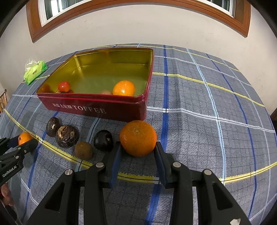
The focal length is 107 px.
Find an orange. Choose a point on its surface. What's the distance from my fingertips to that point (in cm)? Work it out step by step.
Where the fingertips would meet: pixel (138, 146), depth ~ 12.9 cm
Orange: pixel (138, 138), depth ~ 10.3 cm
Forward = object depth - fingertip depth = 10.3 - 12.9 = -2.6 cm
Right of the fingertips ~ -0.1 cm
Down from the fingertips ~ -1.6 cm
Total distance = sqrt(forward**2 + right**2 + down**2) = sqrt((-2.6)**2 + (-0.1)**2 + (-1.6)**2) = 3.1 cm
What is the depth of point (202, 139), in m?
0.135
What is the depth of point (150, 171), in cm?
11.5
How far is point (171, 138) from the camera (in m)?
0.138
